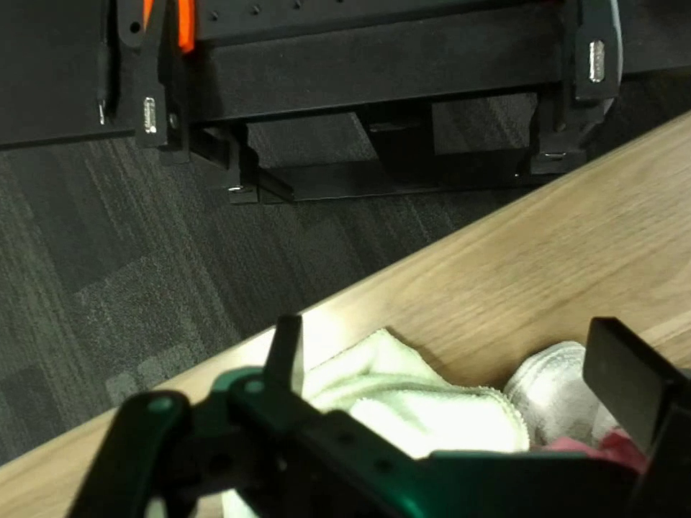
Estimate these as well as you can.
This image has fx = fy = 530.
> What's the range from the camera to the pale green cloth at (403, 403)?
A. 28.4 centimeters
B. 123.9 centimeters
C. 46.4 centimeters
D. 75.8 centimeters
A
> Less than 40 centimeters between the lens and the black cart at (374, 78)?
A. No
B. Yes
B
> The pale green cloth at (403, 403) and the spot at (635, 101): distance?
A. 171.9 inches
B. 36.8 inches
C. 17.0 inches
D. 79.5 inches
B
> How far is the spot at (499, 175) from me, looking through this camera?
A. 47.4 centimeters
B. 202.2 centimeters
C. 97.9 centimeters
C
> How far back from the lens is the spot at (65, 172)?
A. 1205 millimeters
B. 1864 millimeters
A
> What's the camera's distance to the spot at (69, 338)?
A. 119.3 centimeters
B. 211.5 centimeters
A
